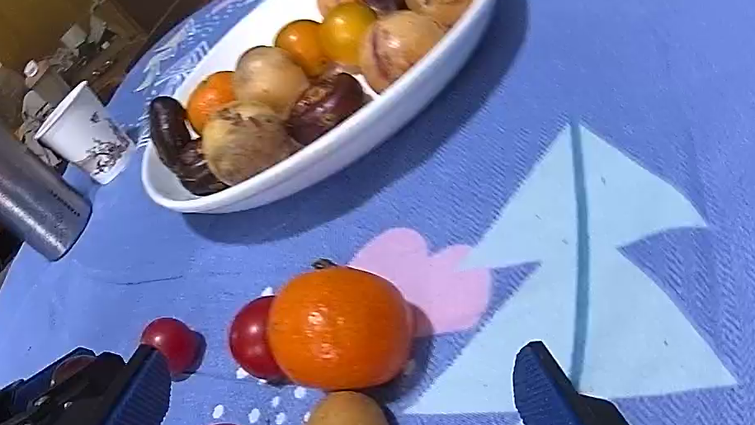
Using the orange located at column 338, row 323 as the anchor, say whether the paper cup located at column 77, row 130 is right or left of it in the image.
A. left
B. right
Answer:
A
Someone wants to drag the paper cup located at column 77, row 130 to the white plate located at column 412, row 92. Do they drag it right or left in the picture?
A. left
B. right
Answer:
B
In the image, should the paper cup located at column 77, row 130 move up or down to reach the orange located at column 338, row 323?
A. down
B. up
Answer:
A
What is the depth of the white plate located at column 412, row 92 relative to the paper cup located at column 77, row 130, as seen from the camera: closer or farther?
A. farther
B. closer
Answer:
B
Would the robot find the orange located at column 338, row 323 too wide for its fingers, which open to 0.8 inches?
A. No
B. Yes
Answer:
B
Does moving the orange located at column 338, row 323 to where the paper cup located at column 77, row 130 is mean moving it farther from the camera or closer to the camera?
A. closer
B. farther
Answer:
B
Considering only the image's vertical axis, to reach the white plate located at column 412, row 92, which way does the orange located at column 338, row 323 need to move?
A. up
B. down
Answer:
A
